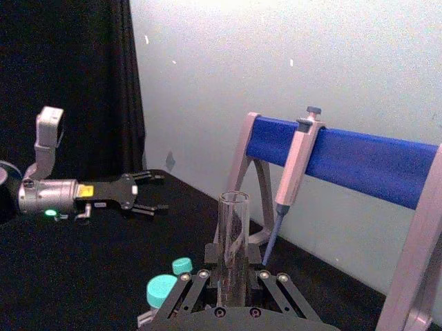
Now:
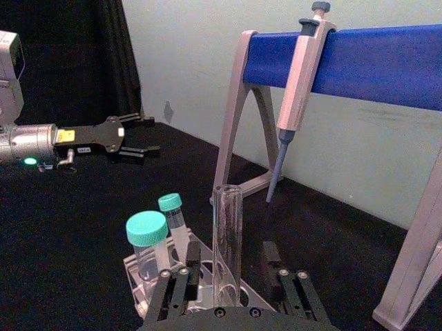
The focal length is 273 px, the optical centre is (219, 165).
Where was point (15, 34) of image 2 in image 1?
[61, 111]
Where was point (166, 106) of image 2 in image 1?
[168, 156]
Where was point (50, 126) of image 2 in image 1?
[72, 181]
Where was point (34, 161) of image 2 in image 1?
[54, 213]
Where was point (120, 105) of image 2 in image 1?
[125, 154]
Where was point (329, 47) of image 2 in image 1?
[320, 140]
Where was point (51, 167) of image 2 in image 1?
[66, 217]
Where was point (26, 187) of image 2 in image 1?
[32, 230]
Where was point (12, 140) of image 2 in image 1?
[39, 193]
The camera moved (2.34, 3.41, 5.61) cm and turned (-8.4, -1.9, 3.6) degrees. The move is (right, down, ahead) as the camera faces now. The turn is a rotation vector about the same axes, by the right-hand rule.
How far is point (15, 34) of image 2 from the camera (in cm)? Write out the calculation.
In image 1: (61, 111)
Lens distortion: small
Corrected for the turn = (61, 111) rotated by (8.4, 1.9, -3.6) degrees = (63, 80)
Disparity in x = 63 − 15 = 48 px
Pixels from centre = 63 − 219 = -156 px
Depth = (focal length × move right − pixels from centre × move ahead) ÷ disparity = (273 × 2.34 − (-156) × 5.61) ÷ 48 = (638.82 − (-875.16)) ÷ 48 = 1513.98 ÷ 48 = 31.5 cm
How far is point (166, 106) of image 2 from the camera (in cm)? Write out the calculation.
In image 1: (168, 156)
Lens distortion: small
Corrected for the turn = (168, 156) rotated by (8.4, 1.9, -3.6) degrees = (175, 119)
Disparity in y = 119 − 106 = 13 px
Pixels from centre = 119 − 165 = -46 px
Depth = (focal length × move down − pixels from centre × move ahead) ÷ disparity = (273 × 3.41 − (-46) × 5.61) ÷ 13 = (930.93 − (-258.06)) ÷ 13 = 1188.99 ÷ 13 = 91.5 cm
